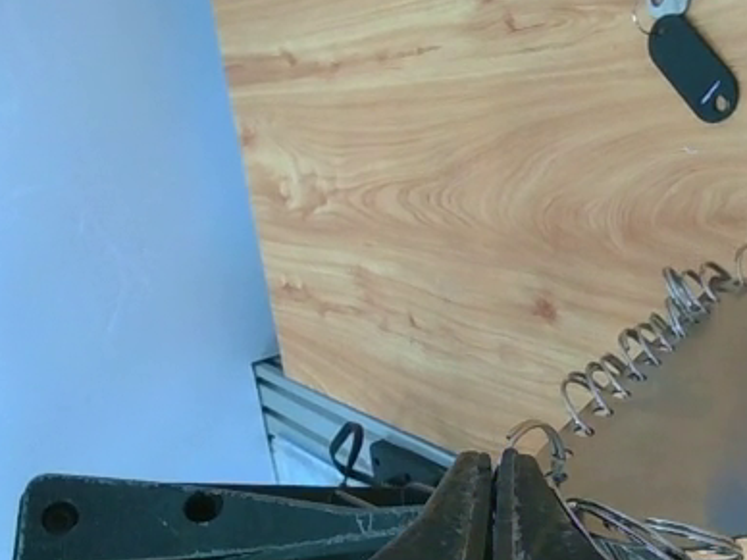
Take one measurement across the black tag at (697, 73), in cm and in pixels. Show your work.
True size ≈ 4.8 cm
Endpoints: (655, 21), (730, 114)
Size in the image = √((730 - 655)² + (114 - 21)²) = 119 px
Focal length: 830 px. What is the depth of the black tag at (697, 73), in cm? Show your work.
Distance = focal length · true size / size in the image = 830 · 4.8 / 119 = 33.5 cm
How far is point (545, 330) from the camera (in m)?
0.441
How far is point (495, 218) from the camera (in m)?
0.445
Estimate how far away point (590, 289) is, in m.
0.406
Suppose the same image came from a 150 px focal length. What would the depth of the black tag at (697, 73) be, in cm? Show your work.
Distance = focal length · true size / size in the image = 150 · 4.8 / 119 = 6.1 cm
